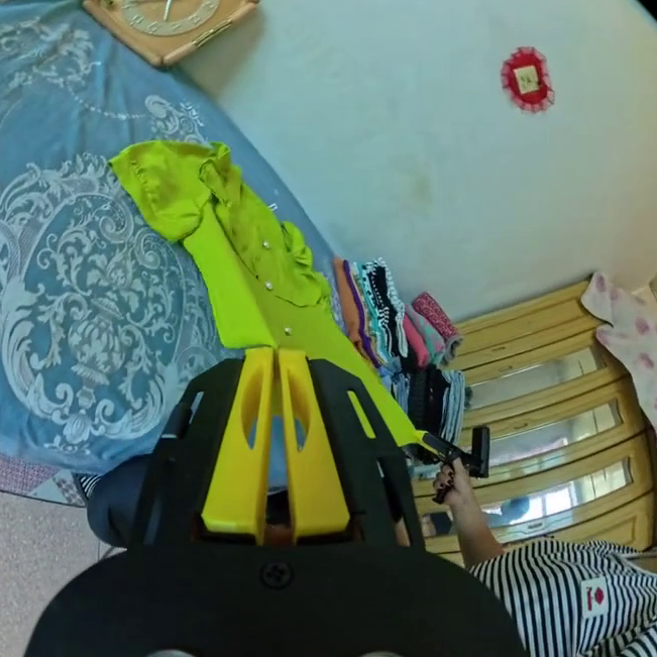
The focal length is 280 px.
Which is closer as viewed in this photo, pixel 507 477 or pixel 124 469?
pixel 124 469

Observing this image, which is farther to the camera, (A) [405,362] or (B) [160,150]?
(A) [405,362]

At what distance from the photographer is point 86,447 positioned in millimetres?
259

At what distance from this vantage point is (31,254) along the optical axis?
0.770 feet

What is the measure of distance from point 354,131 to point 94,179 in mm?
1141

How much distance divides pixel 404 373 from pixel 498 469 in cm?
114.3

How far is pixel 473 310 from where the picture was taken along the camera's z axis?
244.4cm

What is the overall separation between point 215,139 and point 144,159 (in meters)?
0.464

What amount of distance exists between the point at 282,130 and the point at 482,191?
3.749 ft

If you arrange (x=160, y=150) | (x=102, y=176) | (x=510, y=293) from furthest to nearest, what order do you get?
1. (x=510, y=293)
2. (x=160, y=150)
3. (x=102, y=176)

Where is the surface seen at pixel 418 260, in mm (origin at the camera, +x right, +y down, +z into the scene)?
(615, -462, 1885)

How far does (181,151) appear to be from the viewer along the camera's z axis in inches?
23.20

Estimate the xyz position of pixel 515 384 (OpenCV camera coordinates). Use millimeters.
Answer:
(1556, 401, 2063)

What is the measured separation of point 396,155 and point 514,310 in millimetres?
1843

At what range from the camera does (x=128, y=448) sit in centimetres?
30.8

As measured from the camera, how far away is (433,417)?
1603 millimetres

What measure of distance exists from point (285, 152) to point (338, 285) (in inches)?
28.17

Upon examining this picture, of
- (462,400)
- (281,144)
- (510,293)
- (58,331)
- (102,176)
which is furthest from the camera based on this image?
(510,293)

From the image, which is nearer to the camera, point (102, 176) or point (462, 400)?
point (102, 176)

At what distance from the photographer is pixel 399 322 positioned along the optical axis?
134.2 cm

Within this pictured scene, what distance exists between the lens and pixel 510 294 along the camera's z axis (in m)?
2.305

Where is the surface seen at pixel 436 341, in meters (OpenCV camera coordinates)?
(0.710, 0.072, 1.810)

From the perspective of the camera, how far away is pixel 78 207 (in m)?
0.320
